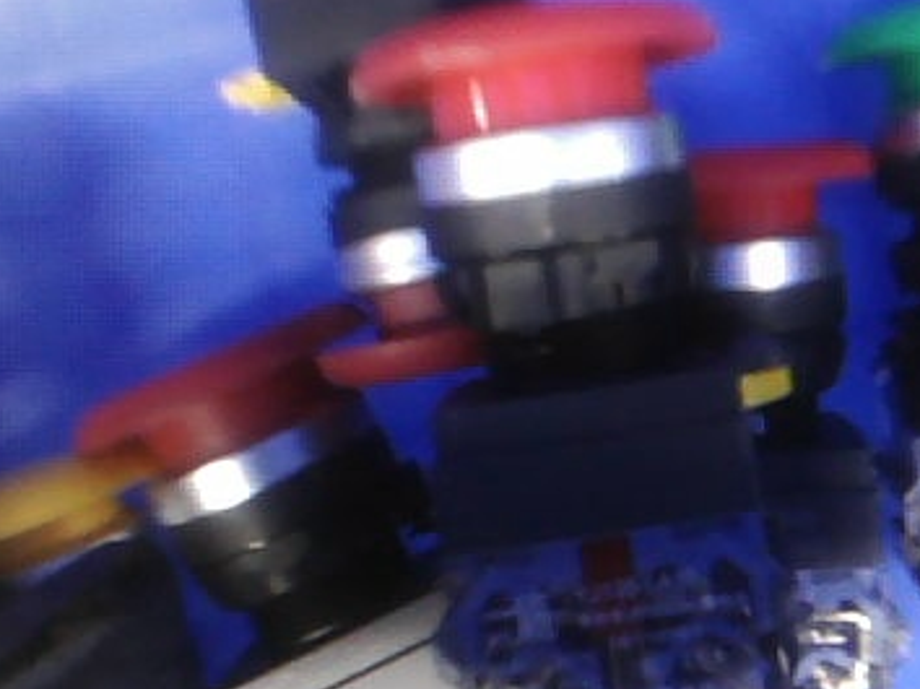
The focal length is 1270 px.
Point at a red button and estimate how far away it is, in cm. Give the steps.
Pixel: (515, 63)
Edges: (355, 91), (715, 38)
Span in pixels = √((715 − 355)² + (91 − 38)²) = 364 px
True span ≈ 3.8 cm
Distance = focal length × true span / span in pixels = 1270 × 3.8 / 364 = 13.3 cm
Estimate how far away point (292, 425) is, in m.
0.16
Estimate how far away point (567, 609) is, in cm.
13.1
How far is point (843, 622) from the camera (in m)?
0.16
